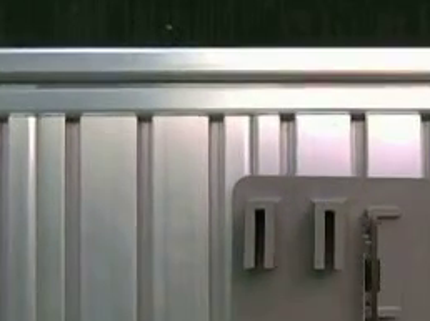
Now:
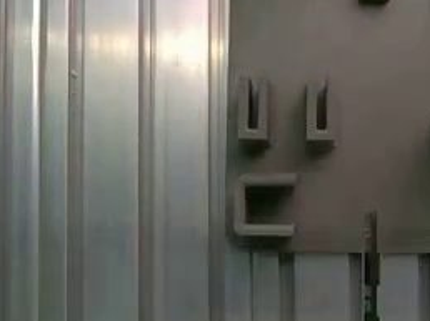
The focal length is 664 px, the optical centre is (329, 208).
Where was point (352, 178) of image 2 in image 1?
out of view
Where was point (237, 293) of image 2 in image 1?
out of view
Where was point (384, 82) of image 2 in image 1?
out of view
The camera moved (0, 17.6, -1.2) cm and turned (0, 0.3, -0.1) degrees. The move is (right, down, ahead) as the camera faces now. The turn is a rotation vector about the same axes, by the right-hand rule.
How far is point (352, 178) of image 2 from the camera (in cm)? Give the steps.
Same point in image 1: out of view, so can't triangulate
Estimated depth ≈ 37.0 cm
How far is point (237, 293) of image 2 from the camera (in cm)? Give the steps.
Same point in image 1: out of view, so can't triangulate
Estimated depth ≈ 37.2 cm
